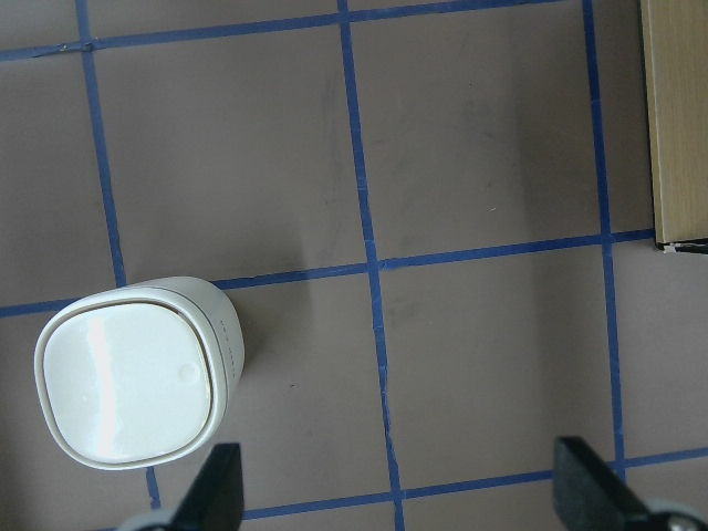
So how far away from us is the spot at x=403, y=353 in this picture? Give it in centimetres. 51.3 cm
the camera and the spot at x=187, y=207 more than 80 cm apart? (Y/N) N
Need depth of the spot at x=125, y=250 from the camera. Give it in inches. 19.3 in
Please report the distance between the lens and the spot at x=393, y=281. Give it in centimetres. 50.6 cm
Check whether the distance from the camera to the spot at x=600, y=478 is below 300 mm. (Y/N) Y
